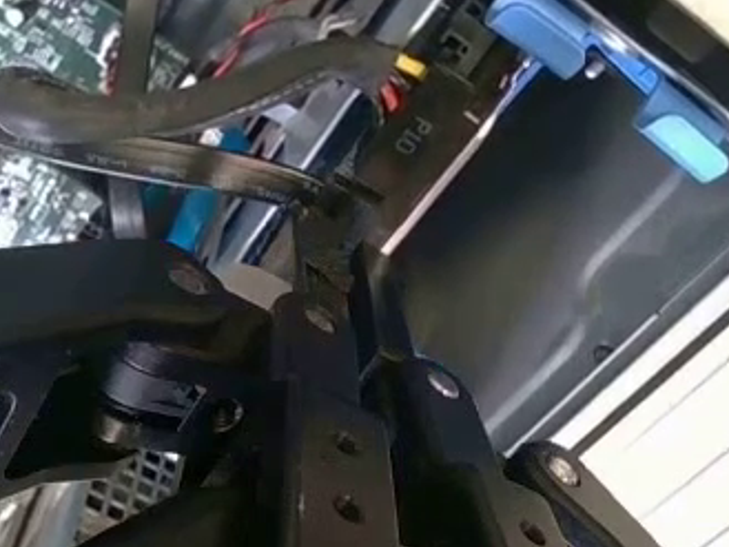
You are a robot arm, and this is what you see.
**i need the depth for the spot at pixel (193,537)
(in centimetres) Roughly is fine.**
8

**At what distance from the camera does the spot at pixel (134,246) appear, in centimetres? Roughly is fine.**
11

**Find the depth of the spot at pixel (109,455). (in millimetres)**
105

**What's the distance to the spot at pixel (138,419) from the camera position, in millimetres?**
105

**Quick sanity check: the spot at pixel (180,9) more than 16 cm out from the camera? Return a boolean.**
True

